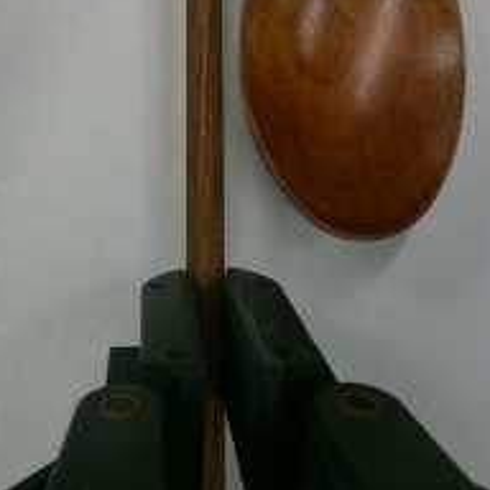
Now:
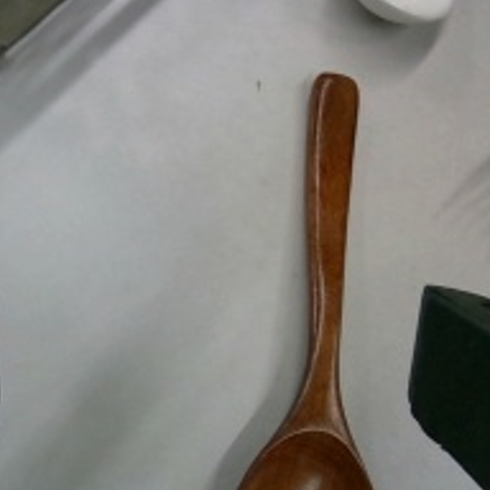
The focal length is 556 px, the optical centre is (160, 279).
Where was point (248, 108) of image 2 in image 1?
out of view
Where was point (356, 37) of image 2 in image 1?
out of view
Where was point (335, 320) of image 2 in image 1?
out of view
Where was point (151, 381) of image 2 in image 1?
out of view
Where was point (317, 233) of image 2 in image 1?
out of view
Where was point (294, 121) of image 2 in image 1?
out of view
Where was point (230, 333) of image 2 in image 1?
out of view
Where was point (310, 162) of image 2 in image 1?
out of view
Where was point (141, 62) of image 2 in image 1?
out of view
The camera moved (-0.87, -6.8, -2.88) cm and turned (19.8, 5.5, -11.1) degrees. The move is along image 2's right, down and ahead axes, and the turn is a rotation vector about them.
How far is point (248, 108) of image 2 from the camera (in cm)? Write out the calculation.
In image 1: out of view, so can't triangulate
Depth by eye ≈ 18.8 cm
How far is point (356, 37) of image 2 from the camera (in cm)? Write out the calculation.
In image 1: out of view, so can't triangulate
Depth by eye ≈ 20.2 cm
